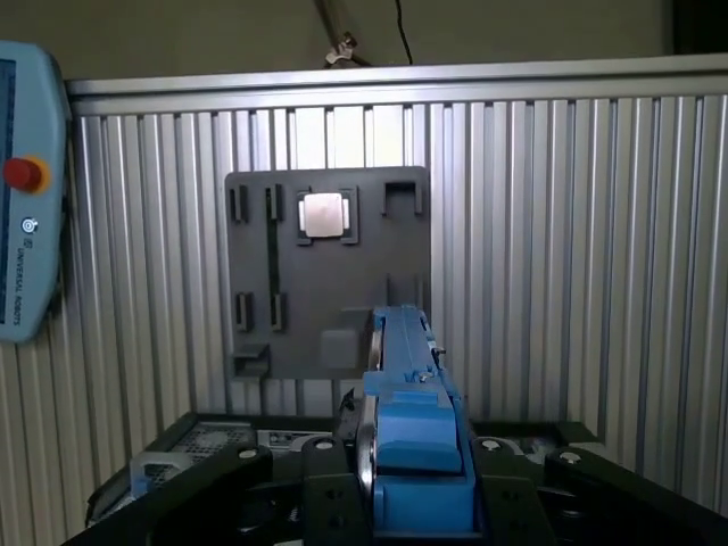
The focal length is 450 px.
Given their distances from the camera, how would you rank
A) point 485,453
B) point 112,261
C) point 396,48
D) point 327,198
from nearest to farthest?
point 485,453
point 327,198
point 112,261
point 396,48

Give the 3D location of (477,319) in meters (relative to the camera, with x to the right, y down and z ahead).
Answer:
(0.116, 0.040, 0.459)

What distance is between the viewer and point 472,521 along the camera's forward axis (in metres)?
0.100

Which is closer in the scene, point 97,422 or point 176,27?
point 97,422

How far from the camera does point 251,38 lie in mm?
1211

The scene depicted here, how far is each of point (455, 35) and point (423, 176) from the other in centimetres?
92.4

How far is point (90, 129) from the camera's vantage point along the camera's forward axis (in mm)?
468

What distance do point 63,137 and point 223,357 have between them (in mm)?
269

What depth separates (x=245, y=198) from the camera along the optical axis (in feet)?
1.473

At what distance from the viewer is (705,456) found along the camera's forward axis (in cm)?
45.5

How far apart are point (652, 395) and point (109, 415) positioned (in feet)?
1.886

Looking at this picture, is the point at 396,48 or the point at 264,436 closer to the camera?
the point at 264,436

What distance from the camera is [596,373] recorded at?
17.94 inches

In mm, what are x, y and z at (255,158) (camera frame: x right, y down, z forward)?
(-111, -124, 462)

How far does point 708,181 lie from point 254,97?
45.8cm

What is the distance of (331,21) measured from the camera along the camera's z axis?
119.2cm

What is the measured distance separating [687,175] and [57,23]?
1.569 metres

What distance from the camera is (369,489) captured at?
0.348 feet

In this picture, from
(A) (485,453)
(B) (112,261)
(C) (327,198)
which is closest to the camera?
(A) (485,453)

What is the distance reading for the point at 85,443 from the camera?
19.53 inches

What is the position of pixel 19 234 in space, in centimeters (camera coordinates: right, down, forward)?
(-34.3, -4.4, 44.5)

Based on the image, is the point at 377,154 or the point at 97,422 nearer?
the point at 377,154

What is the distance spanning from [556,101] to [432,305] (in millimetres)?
236
